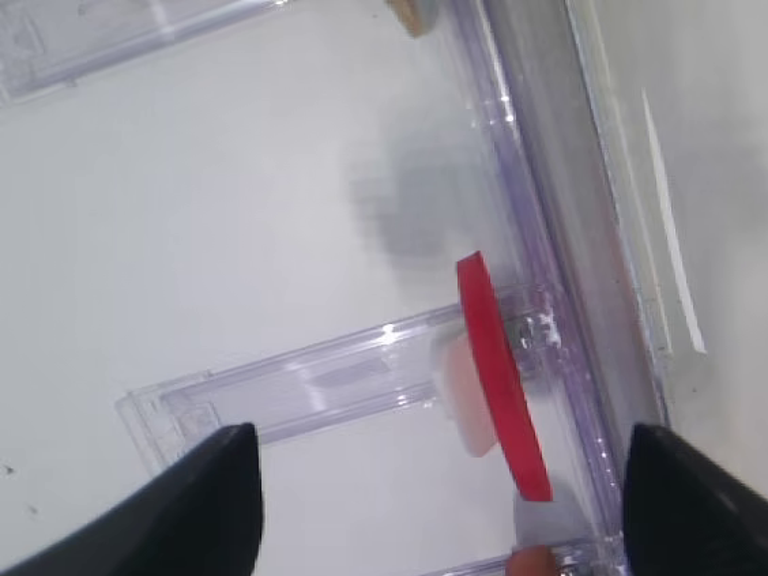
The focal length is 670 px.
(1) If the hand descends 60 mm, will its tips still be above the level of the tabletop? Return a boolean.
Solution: true
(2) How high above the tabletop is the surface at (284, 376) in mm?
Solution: 0
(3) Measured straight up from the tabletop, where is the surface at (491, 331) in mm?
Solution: 75
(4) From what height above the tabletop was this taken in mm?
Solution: 242
